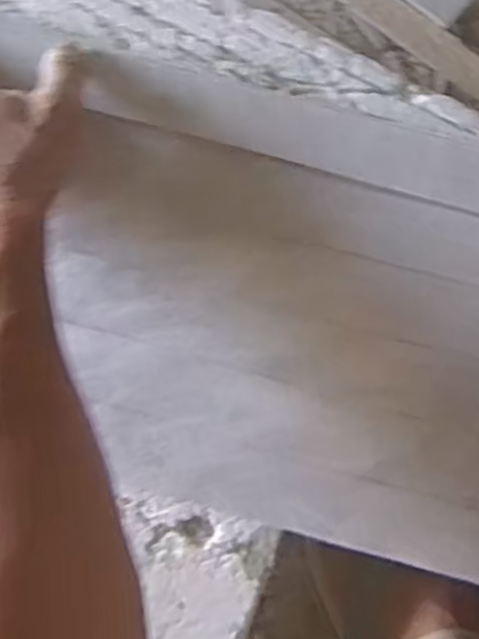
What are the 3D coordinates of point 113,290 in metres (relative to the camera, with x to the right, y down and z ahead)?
(-0.076, -0.023, 0.452)

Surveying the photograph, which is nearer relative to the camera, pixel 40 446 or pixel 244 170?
pixel 40 446

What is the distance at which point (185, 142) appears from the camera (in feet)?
1.385

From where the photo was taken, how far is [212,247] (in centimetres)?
43.8

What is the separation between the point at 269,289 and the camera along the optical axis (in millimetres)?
442

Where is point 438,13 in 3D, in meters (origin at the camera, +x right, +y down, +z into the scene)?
(0.156, -0.241, 0.483)

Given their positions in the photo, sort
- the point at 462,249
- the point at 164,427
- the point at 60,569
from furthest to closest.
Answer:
the point at 164,427 > the point at 462,249 > the point at 60,569

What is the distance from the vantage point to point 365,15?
1.645ft

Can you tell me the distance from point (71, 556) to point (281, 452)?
16.0cm

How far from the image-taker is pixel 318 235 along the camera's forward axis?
429 millimetres

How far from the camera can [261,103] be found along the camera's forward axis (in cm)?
41.5

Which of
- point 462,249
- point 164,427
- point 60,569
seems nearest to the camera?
point 60,569

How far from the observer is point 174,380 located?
459mm

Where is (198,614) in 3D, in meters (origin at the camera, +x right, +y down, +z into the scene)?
(-0.019, 0.172, 0.482)

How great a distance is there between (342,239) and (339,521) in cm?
17.2

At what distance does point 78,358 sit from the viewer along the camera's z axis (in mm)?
460

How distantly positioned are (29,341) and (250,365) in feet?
0.482

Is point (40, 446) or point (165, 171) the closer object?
point (40, 446)

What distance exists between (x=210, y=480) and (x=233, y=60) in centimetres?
26.9

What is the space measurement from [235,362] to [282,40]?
0.700 ft

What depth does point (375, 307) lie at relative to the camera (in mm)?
435

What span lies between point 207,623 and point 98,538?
0.172 metres

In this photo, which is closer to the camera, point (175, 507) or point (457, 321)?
point (457, 321)
